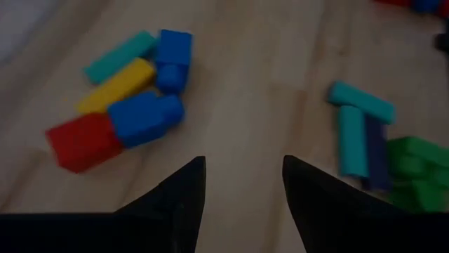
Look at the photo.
Question: Should the camera swing left or right to bring the red block seen at (85, 143) toward the centre of the view?
Answer: left

Question: Would it be wrong to say the red block seen at (85, 143) is in the left half of the picture?
Answer: no

Question: After a 90-degree clockwise rotation of the image, is the green block seen at (410, 145) positioned above or below the long yellow block seen at (130, 80)?
Answer: below

